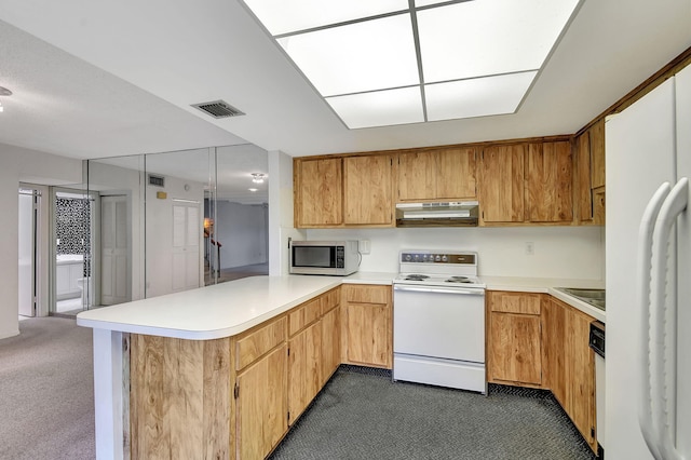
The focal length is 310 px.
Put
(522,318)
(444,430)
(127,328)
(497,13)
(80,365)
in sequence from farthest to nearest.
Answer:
(80,365) → (522,318) → (444,430) → (127,328) → (497,13)

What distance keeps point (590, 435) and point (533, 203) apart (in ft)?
5.67

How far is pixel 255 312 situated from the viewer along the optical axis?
1.63m

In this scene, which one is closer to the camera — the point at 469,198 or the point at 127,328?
the point at 127,328

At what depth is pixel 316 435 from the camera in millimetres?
1965

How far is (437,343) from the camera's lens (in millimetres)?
2564

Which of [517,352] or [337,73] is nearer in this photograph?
[337,73]

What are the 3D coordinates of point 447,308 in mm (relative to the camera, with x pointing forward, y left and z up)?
(2539, -847, -650)

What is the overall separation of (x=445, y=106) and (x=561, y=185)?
4.67ft

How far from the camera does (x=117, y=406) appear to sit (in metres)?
1.54

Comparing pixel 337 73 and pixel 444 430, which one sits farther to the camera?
pixel 444 430

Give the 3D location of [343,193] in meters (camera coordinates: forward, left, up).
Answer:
(3.22, 0.02, 0.38)

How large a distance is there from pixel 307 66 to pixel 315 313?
1656 mm

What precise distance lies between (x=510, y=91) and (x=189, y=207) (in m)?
3.94

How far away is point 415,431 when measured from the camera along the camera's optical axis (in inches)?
79.8

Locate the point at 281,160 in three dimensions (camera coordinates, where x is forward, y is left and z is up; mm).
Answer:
(3148, 661, 717)

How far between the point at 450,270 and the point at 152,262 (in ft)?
12.9

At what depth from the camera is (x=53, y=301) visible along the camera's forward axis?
184 inches

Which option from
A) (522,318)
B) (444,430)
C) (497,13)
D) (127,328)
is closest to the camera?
(497,13)

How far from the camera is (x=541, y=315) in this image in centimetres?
241

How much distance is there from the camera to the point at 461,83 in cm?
173

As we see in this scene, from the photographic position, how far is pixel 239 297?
2020mm

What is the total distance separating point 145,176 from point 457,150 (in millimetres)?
4036
